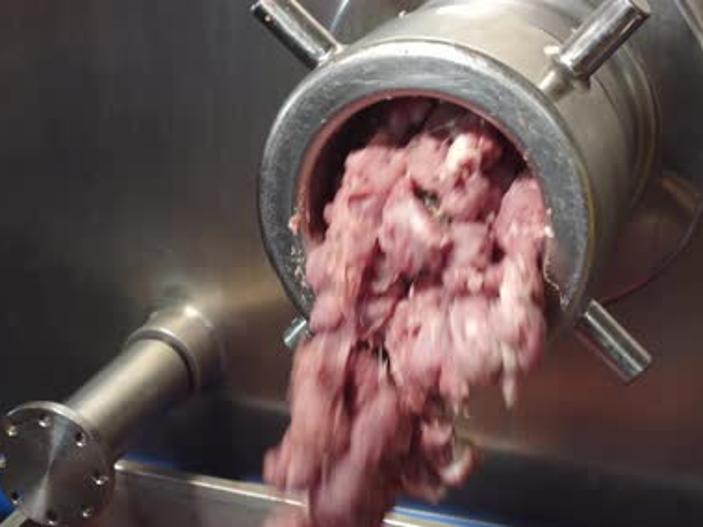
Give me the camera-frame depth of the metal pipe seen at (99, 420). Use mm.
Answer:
1202
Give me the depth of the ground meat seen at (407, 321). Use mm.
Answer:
984
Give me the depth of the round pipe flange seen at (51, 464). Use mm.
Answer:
1207
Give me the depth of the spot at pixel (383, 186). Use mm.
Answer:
980
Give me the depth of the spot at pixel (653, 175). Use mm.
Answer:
1148
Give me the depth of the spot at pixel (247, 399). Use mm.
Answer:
1332
